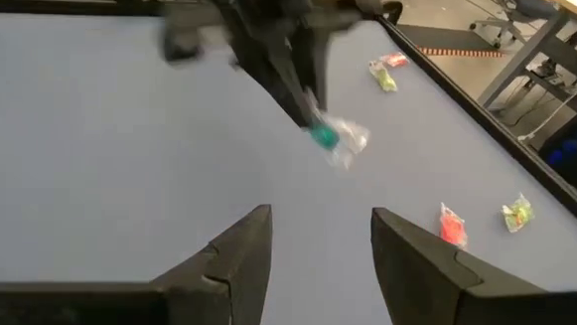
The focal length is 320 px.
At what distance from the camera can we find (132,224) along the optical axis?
0.949ft

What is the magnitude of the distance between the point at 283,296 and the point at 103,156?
22.3cm

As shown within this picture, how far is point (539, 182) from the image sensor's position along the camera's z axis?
50.1 centimetres

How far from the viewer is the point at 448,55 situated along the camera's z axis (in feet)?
9.50

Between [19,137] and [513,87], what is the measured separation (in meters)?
3.08

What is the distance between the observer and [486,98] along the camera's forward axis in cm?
222.0

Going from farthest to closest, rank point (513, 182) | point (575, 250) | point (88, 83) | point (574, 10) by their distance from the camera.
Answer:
point (574, 10)
point (513, 182)
point (575, 250)
point (88, 83)

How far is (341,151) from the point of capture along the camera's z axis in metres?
0.26

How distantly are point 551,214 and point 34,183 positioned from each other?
0.64 metres

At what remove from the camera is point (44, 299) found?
35 mm

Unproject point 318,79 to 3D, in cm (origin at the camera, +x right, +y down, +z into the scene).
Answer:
(2.4, -6.7, 25.8)

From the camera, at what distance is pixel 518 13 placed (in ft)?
10.54

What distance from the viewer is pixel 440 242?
78mm

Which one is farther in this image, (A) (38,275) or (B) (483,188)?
(B) (483,188)

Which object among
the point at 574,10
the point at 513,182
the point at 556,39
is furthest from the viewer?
the point at 556,39

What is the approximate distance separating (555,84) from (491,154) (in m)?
2.54

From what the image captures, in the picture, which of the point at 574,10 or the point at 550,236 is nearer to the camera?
the point at 550,236

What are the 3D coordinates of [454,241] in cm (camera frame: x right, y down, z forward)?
(19.0, 9.0, 36.3)

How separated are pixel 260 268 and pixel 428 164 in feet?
1.39

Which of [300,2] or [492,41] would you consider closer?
[300,2]

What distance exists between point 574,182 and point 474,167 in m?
2.28

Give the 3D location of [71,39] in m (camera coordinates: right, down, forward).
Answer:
(-0.283, -0.160, 0.422)

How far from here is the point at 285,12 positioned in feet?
0.79
